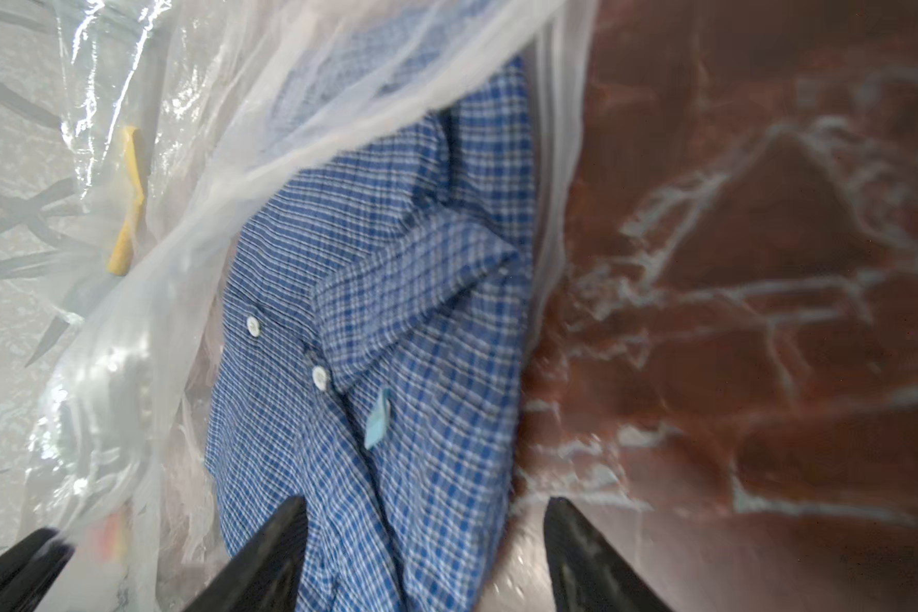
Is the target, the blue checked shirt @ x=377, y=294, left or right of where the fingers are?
Left
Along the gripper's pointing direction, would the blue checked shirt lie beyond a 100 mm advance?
Nope
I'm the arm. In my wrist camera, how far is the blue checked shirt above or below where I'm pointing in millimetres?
Up: 22 mm
